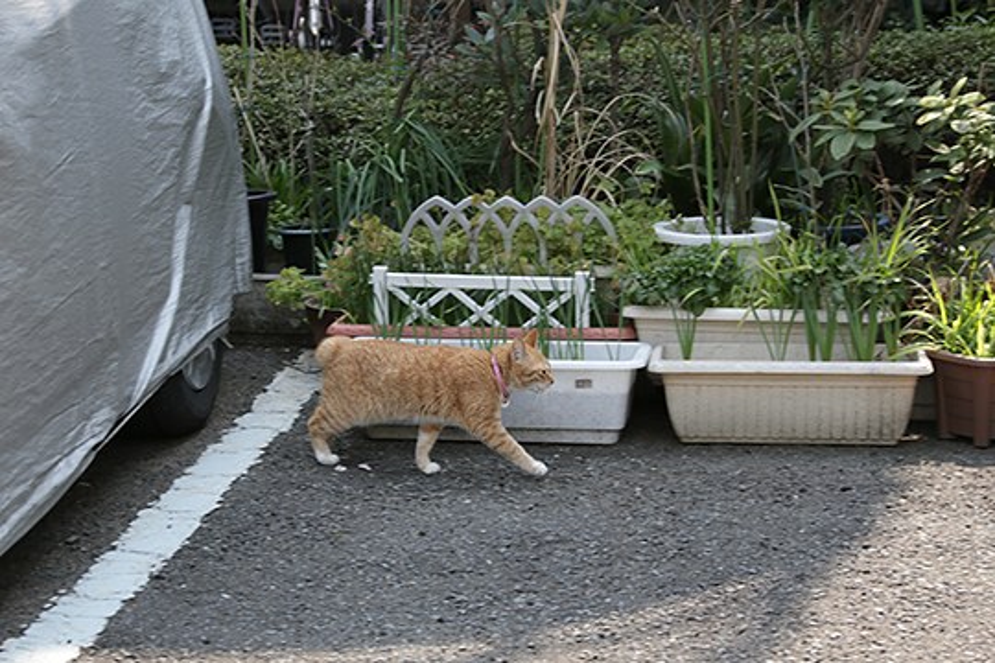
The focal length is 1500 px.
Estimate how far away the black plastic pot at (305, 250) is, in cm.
652.0
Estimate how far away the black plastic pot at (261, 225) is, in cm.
647.3
